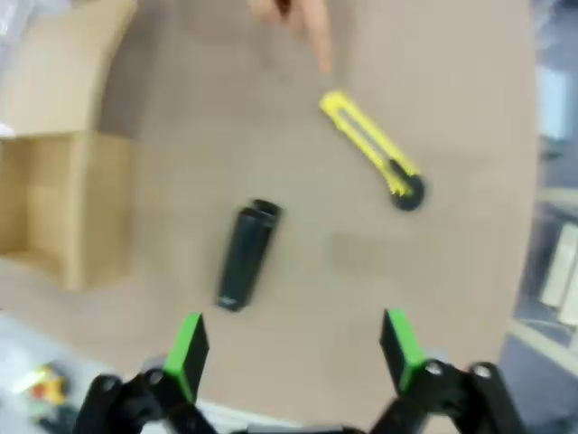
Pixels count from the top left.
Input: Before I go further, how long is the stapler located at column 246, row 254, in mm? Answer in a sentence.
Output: The physical length of the stapler located at column 246, row 254 comes to roughly 123 mm.
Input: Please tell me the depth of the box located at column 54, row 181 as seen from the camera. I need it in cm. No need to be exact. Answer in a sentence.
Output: Along the camera's viewing axis, the box located at column 54, row 181 is 41 cm out.
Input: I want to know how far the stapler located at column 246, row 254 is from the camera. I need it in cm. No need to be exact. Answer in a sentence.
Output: The distance between the lens and the stapler located at column 246, row 254 is 31 cm.
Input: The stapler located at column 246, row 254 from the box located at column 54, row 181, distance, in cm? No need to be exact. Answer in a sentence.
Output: Going straight from the stapler located at column 246, row 254 to the box located at column 54, row 181 covers 35 cm.
